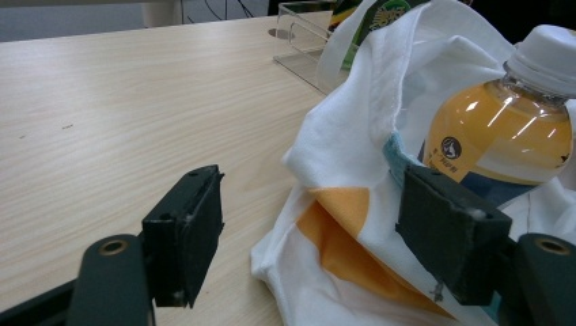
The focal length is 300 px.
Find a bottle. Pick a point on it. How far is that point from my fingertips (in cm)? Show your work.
Where the fingertips would meet: pixel (313, 182), depth ≈ 11.4 cm
Bottle: pixel (499, 141), depth ≈ 12.9 cm
Ahead = object depth - fingertip depth = 12.9 - 11.4 = 1.5 cm
Right of the fingertips ≈ 8.4 cm
Down from the fingertips ≈ -1.7 cm
Total distance = sqrt(ahead^2 + right^2 + down^2) = sqrt(1.5^2 + 8.4^2 + (-1.7)^2) = 8.7 cm
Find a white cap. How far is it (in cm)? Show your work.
Pixel: (541, 63)
Edges: (541, 26), (541, 88)
Size in the image = 88 - 26 = 62 px
True size ≈ 2.5 cm
Distance = focal length * true size / size in the image = 300 * 2.5 / 62 = 12.1 cm
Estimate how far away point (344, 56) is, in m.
0.240
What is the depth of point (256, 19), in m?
0.569
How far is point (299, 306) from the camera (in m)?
0.169
